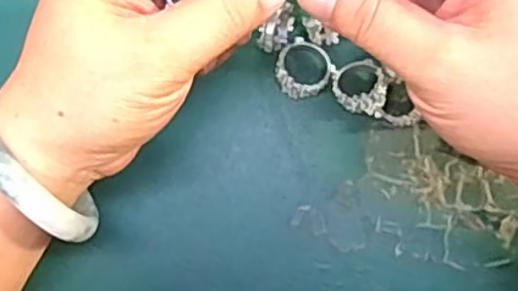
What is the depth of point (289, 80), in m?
0.305
